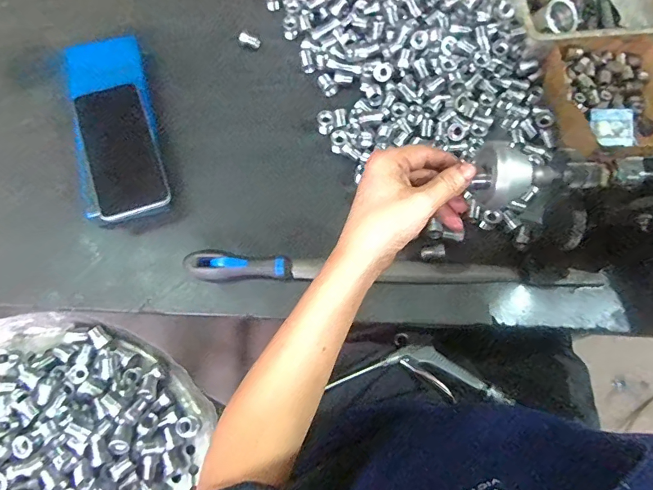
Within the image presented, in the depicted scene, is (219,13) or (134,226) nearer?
(134,226)

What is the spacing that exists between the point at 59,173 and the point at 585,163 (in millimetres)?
553

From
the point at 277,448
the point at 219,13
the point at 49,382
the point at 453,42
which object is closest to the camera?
the point at 277,448

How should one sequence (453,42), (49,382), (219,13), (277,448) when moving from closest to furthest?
(277,448) → (49,382) → (453,42) → (219,13)

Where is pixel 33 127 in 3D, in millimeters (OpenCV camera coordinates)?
(-362, -143, 537)

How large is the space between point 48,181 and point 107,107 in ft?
0.374

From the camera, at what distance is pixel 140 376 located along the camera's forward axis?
0.476m

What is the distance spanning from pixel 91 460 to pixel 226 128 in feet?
1.319

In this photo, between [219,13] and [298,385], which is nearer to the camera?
[298,385]

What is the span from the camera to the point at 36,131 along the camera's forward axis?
536mm

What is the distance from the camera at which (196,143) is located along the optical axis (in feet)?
1.785

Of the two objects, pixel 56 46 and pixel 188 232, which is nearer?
pixel 188 232

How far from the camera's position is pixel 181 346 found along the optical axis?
956mm

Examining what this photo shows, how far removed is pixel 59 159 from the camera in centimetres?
52.9

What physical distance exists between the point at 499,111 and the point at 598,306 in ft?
0.852

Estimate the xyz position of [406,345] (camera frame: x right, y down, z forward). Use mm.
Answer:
(108, 138, 591)

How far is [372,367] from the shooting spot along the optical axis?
1.889 ft

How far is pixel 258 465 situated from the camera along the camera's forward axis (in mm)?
296

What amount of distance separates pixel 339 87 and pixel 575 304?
382mm

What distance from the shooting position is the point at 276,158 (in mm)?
544

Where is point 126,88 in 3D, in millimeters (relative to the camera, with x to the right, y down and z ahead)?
(-239, -187, 524)

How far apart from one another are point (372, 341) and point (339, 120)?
0.967 feet

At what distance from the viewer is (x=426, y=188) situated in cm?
32.3
